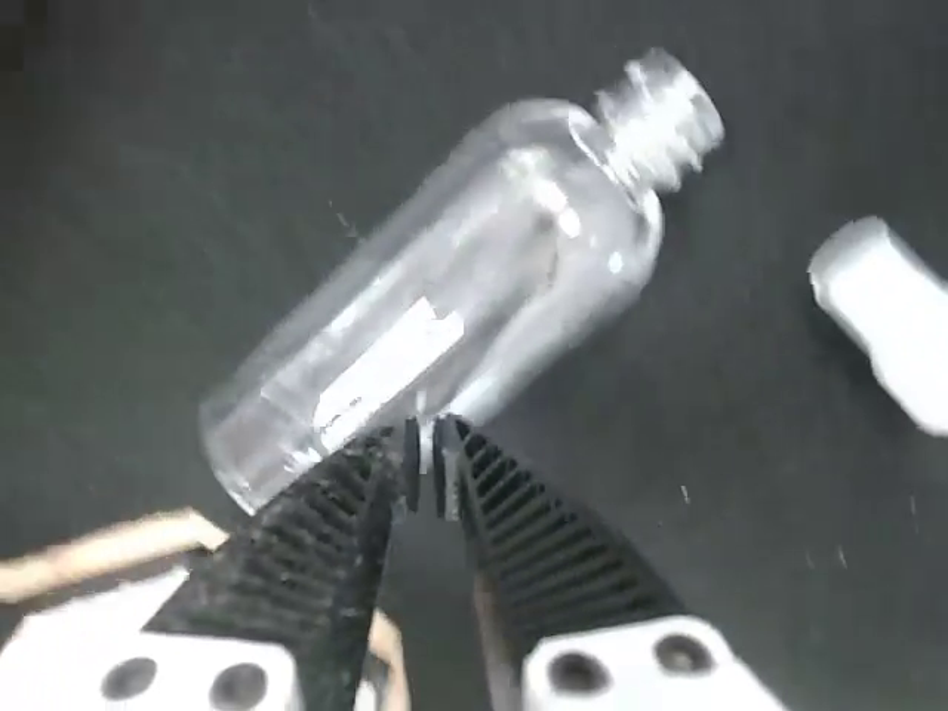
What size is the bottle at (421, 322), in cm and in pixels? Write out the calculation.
Actual size ≈ 14.0 cm
Opposite edges: (224, 484), (703, 92)
Size in pixels = √((703 − 224)² + (484 − 92)²) = 619 px
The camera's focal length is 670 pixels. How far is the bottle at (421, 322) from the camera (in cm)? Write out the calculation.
Depth = focal length × actual size ÷ size in pixels = 670 × 14.0 ÷ 619 = 15.2 cm
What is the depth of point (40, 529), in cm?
17.5
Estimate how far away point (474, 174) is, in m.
0.142
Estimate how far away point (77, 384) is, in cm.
15.9
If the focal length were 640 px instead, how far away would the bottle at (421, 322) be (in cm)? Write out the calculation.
Depth = focal length × actual size ÷ size in pixels = 640 × 14.0 ÷ 619 = 14.5 cm
